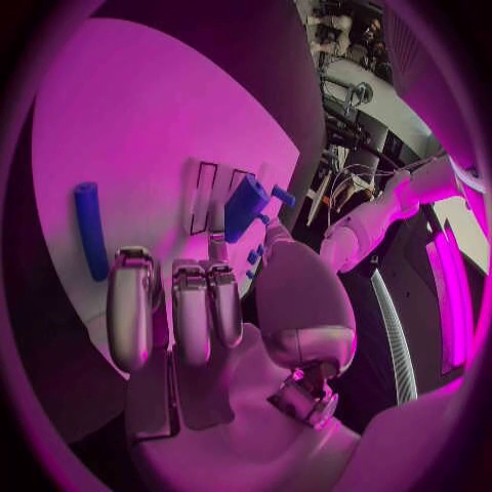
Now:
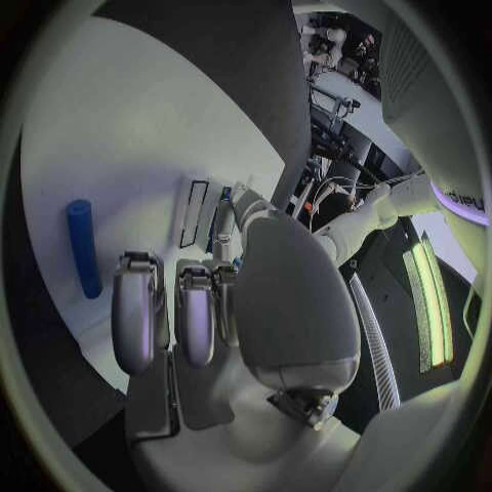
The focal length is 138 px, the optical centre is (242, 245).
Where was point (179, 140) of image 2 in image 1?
[185, 124]
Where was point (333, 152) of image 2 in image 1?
[350, 140]
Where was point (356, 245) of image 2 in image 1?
[377, 236]
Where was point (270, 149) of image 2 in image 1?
[282, 136]
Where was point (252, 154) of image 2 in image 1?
[263, 140]
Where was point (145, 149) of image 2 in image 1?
[151, 132]
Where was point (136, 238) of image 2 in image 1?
[145, 221]
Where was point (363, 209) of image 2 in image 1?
[383, 198]
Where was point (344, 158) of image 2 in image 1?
[361, 145]
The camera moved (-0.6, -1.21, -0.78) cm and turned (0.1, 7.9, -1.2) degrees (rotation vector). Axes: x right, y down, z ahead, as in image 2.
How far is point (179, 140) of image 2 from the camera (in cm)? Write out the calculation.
Same point in image 1: (185, 124)
Lens distortion: too large to triangulate
Depth ≈ 8.5 cm
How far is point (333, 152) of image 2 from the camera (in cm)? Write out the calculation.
Same point in image 1: (350, 140)
Lens distortion: too large to triangulate
Depth ≈ 49.2 cm
